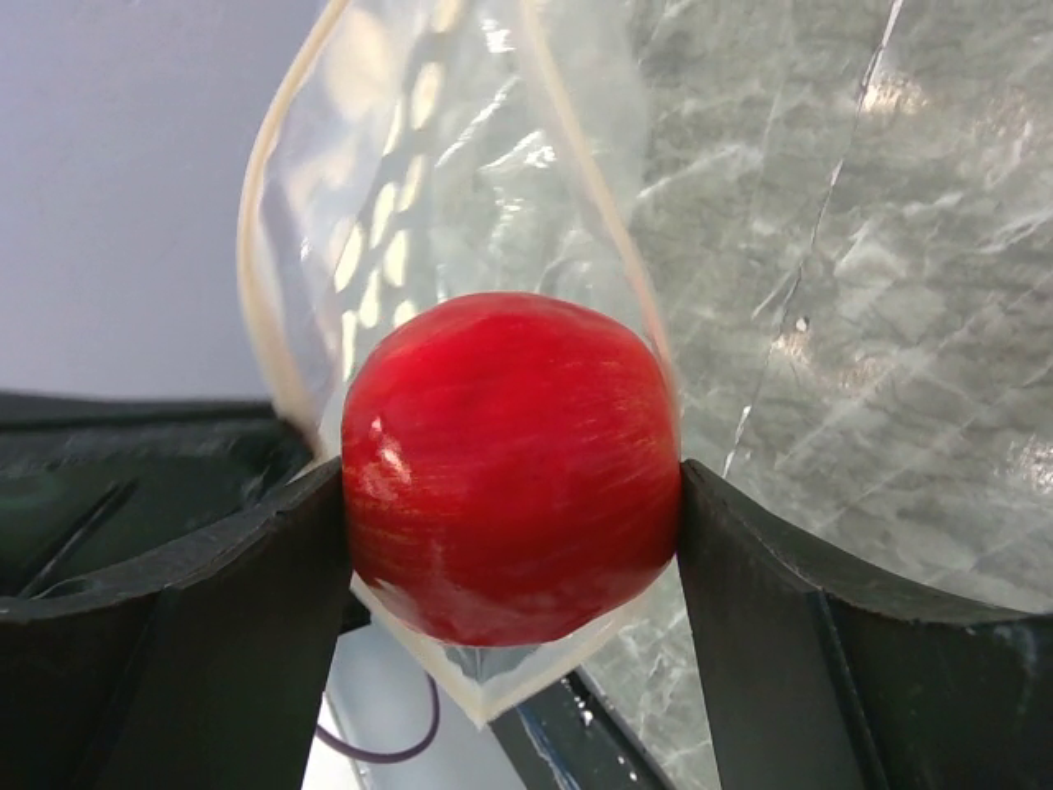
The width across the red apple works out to 7 centimeters.
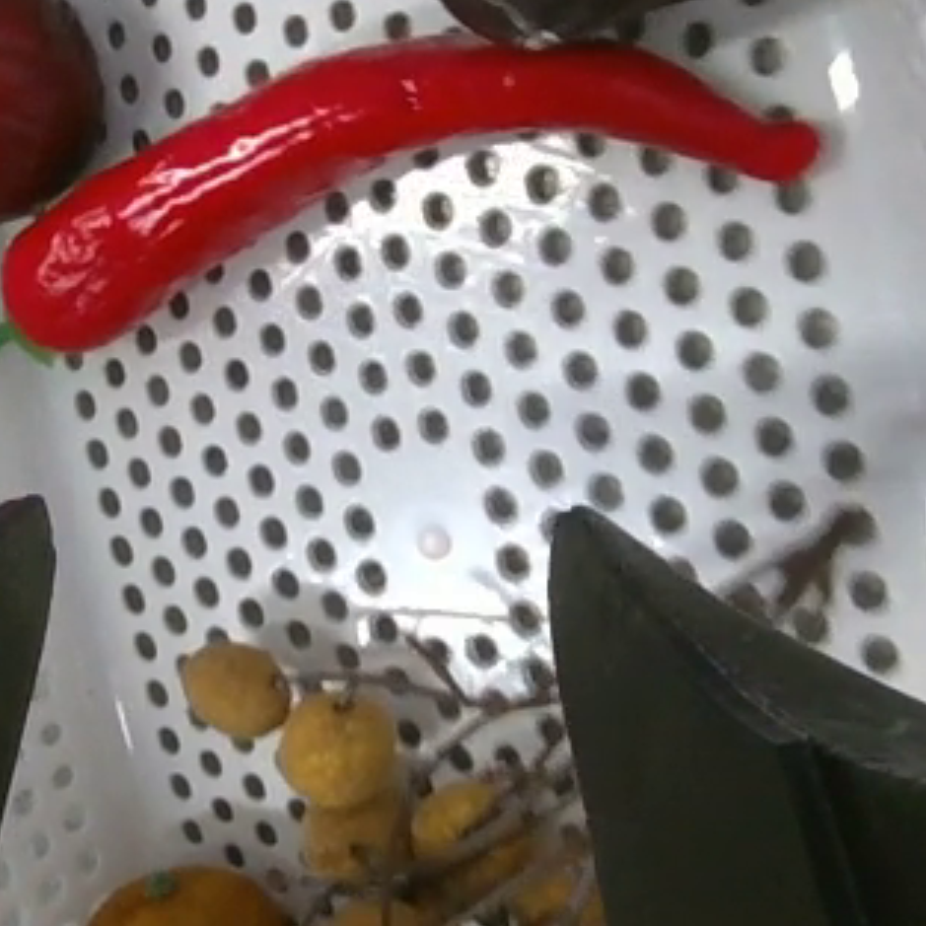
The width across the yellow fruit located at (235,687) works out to 2 centimeters.
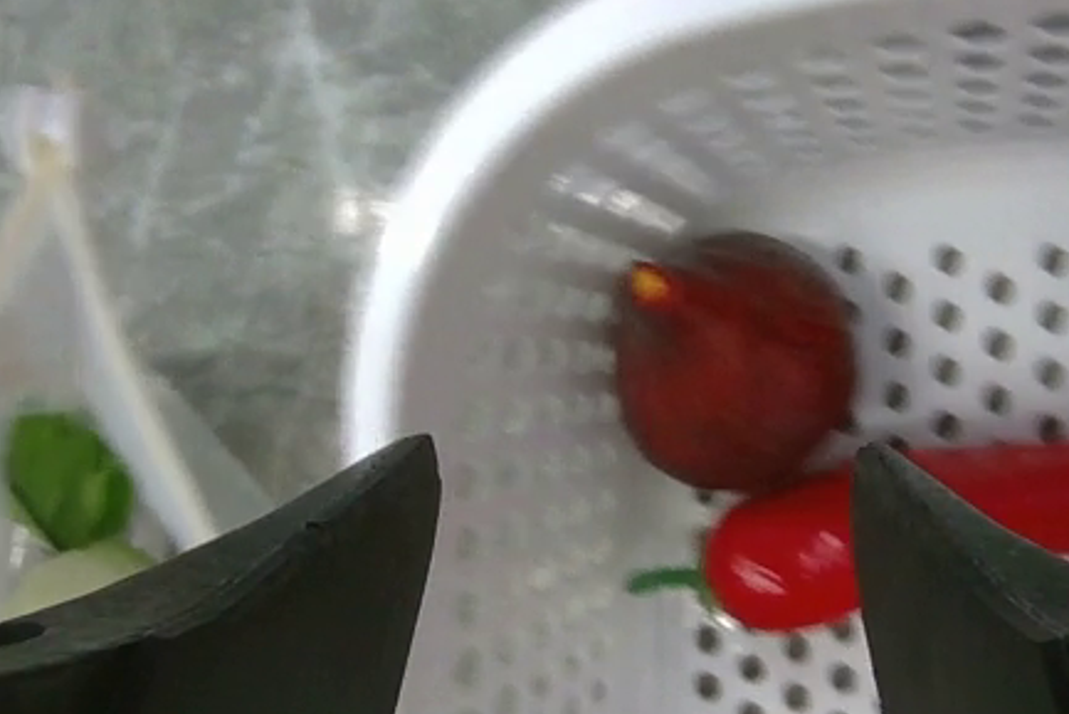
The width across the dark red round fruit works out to 5 centimeters.
